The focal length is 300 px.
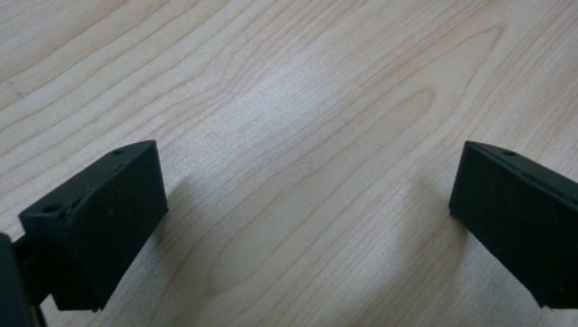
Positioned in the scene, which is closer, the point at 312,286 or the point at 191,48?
the point at 312,286

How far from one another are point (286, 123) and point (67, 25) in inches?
4.06

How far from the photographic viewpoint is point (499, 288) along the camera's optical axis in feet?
0.28

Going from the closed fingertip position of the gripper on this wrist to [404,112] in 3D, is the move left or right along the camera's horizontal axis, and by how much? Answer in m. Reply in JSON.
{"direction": "right", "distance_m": 0.038}

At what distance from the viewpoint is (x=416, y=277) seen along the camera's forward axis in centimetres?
8.8

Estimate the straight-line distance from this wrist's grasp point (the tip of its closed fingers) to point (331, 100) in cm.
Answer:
2.2

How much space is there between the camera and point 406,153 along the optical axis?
0.10m

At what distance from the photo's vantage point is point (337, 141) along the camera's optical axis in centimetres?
10.4

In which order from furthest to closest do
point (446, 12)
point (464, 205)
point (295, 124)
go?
point (446, 12), point (295, 124), point (464, 205)

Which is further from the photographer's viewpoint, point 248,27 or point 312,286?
point 248,27

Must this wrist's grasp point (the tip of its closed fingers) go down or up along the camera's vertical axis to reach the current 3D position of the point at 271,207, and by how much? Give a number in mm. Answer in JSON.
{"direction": "down", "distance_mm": 19}

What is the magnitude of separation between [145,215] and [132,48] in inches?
3.19

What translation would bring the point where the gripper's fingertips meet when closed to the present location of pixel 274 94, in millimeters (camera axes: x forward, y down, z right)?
(4, -21, -10)

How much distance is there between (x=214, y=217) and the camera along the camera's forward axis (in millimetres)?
94

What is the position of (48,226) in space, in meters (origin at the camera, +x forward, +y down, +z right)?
(0.048, 0.010, -0.039)

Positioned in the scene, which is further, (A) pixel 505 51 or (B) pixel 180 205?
(A) pixel 505 51

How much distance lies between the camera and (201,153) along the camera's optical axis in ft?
0.34

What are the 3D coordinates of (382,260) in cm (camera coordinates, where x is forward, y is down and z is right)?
(9.0, 3.0, 2.8)

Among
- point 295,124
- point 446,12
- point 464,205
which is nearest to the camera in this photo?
point 464,205

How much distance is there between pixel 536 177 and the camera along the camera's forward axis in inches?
2.35

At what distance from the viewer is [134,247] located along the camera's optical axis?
66 millimetres

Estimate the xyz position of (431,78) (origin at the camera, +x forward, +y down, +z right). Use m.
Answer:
(0.115, -0.033, 0.055)

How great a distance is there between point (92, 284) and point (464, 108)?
0.12m

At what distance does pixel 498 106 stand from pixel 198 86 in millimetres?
113

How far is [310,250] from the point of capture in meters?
0.09

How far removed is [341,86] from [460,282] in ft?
0.25
